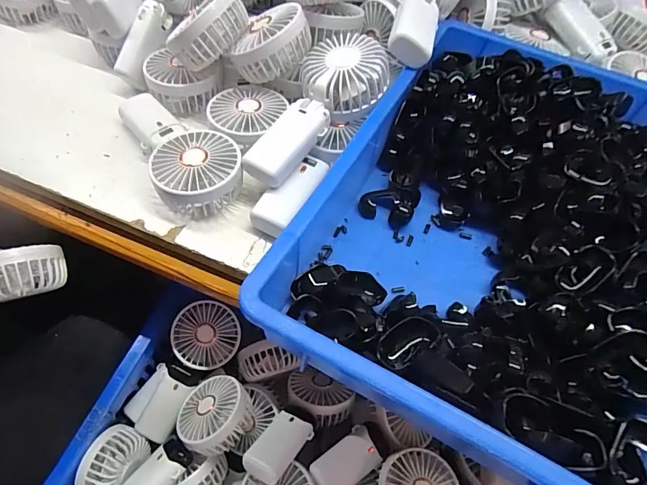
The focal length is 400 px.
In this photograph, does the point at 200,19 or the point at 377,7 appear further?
the point at 377,7

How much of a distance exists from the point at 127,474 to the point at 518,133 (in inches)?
21.64

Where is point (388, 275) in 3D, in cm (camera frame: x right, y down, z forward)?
(5.8, 3.1, 37.1)

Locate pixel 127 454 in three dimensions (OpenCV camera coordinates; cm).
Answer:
(-22.9, 24.8, 43.9)

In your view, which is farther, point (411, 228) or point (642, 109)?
point (642, 109)

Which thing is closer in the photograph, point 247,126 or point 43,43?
point 247,126

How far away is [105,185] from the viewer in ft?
1.302

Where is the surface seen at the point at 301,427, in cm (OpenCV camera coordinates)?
(-2.7, 21.7, 46.0)

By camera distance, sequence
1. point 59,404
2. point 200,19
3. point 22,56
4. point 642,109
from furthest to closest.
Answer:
point 22,56 → point 642,109 → point 59,404 → point 200,19

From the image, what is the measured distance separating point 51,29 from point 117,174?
318 millimetres

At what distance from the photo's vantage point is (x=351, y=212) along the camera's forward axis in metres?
0.403

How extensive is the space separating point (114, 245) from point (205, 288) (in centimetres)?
10.9

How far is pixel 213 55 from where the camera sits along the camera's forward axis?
408 millimetres

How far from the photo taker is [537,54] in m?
0.480

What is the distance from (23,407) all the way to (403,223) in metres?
0.449

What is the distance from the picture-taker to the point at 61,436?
40.9cm

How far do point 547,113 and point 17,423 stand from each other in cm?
61.9

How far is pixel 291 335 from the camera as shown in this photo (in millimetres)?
253

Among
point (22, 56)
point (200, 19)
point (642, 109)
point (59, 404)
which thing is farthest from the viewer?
point (22, 56)

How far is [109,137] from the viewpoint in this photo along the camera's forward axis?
0.440 metres

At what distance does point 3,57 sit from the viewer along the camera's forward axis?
1.707 feet

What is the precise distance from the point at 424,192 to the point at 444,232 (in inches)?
1.91

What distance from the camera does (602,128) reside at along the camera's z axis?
38.7cm
